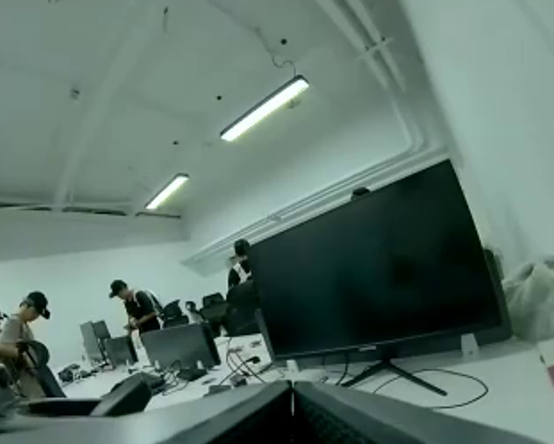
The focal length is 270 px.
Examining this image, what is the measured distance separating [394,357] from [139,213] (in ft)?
16.92

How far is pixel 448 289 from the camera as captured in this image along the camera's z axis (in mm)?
471

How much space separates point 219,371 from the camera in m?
1.09

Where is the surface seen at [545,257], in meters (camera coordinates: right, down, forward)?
(0.670, 0.080, 0.485)

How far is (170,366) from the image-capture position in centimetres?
132.7

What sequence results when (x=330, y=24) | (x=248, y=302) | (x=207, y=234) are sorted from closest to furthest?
1. (x=248, y=302)
2. (x=330, y=24)
3. (x=207, y=234)

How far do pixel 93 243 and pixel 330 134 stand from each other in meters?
4.08

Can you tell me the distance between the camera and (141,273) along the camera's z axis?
4.38 meters

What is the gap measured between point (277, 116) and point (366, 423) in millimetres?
3779

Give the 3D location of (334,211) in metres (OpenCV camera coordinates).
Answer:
(0.135, -0.026, 0.629)

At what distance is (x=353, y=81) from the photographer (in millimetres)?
3101

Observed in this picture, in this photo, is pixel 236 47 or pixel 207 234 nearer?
pixel 236 47

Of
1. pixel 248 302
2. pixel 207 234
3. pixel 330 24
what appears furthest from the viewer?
pixel 207 234

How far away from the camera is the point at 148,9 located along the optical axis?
5.656ft

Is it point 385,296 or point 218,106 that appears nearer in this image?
point 385,296

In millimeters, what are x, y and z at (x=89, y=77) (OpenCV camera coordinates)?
(-1798, -1391, 2176)

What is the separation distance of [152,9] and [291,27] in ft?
4.16

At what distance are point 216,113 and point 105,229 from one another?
285.0cm

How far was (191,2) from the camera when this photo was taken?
6.074 ft

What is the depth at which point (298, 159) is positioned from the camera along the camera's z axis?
3.64 meters

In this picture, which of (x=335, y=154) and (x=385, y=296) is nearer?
(x=385, y=296)

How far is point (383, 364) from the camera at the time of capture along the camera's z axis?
0.61 meters

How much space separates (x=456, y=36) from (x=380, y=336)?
3.732ft
